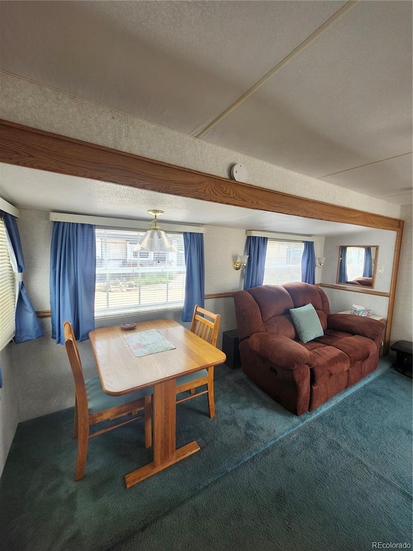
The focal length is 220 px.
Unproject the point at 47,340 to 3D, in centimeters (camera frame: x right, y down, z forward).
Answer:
(-148, 60, 204)

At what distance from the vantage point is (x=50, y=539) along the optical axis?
119 centimetres

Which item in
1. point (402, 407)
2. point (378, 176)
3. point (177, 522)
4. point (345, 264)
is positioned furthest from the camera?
point (345, 264)

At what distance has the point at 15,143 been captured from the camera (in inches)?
33.2

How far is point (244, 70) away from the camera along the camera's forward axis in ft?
2.56

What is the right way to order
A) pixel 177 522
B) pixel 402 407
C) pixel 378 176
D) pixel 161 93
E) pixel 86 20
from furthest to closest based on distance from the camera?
1. pixel 402 407
2. pixel 378 176
3. pixel 177 522
4. pixel 161 93
5. pixel 86 20

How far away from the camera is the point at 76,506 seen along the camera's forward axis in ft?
4.38

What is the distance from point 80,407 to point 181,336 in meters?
0.96

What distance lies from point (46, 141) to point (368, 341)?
136 inches

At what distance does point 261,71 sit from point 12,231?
198 centimetres

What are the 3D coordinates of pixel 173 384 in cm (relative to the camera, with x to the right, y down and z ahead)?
(-24, 80, 161)

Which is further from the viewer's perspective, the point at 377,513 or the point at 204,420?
the point at 204,420

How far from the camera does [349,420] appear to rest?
2061 millimetres

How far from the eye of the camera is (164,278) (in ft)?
9.00

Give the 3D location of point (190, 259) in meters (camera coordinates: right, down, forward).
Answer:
(-0.21, -0.20, 2.74)

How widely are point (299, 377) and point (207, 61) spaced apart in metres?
2.27

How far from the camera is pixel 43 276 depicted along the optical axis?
201cm

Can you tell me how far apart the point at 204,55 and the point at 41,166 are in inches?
29.3

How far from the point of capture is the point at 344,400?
2350 millimetres

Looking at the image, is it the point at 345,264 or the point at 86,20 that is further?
the point at 345,264

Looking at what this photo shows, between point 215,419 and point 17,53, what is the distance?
2574mm

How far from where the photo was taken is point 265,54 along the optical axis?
0.72 meters
